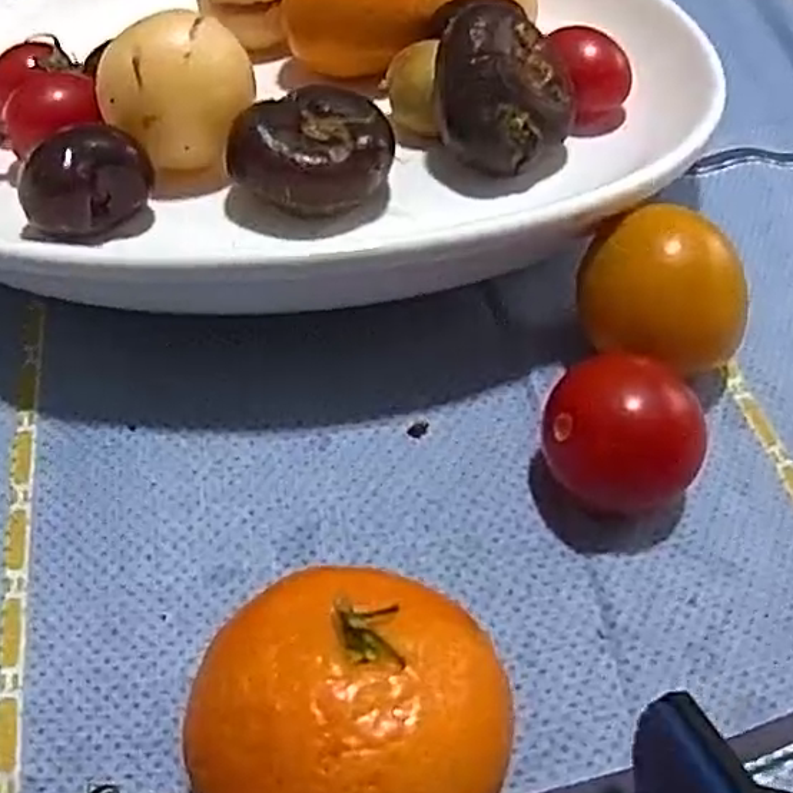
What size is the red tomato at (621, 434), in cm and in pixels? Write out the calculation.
True size ≈ 2.9 cm
Endpoints: (574, 365), (667, 501)
Size in pixels = √((667 − 574)² + (501 − 365)²) = 165 px
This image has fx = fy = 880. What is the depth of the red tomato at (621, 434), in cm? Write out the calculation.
Depth = focal length × true size ÷ size in pixels = 880 × 2.9 ÷ 165 = 15.5 cm
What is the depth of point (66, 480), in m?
0.174
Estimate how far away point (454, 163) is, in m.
0.222
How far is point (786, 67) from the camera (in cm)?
27.6
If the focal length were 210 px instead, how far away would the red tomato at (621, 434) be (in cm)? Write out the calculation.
Depth = focal length × true size ÷ size in pixels = 210 × 2.9 ÷ 165 = 3.7 cm
